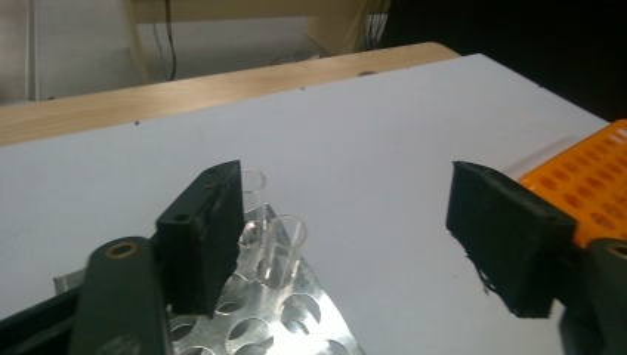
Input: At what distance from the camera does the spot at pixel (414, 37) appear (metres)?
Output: 1.415m.
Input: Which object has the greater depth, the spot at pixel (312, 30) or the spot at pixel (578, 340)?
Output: The spot at pixel (312, 30).
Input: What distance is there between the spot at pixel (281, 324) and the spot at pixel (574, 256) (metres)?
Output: 0.106m.
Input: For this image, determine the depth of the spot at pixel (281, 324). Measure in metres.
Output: 0.135m.
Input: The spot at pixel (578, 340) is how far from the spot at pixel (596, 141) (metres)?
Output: 0.375m.
